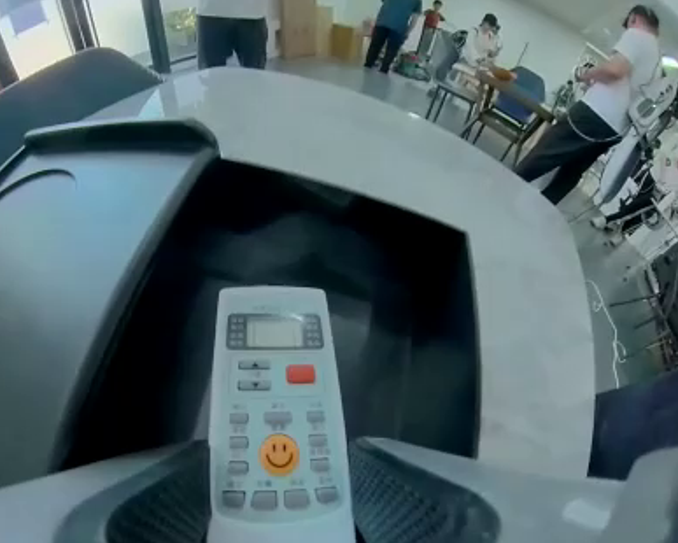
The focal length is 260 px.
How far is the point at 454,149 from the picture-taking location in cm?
33.4

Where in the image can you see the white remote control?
(274,423)

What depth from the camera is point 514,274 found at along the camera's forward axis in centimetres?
21.5

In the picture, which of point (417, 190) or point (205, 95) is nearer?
point (417, 190)

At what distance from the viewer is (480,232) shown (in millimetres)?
235

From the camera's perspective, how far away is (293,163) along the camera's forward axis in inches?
9.03

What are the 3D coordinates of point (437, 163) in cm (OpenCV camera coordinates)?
(11.1, -12.0, 29.3)

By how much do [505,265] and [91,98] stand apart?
555mm

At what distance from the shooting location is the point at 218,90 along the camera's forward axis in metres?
0.320

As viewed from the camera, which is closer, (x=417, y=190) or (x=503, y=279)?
(x=503, y=279)

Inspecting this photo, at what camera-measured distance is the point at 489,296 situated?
0.190 meters

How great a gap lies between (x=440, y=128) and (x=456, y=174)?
0.424ft

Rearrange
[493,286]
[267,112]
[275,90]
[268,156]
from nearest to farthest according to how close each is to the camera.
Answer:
[493,286] → [268,156] → [267,112] → [275,90]

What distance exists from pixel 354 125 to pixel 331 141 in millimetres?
59

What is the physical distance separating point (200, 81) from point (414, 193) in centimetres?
37.0

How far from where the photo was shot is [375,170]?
250 mm

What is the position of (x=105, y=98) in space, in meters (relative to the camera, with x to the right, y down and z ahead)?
(-0.328, -0.283, 0.273)

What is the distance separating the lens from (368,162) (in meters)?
0.258
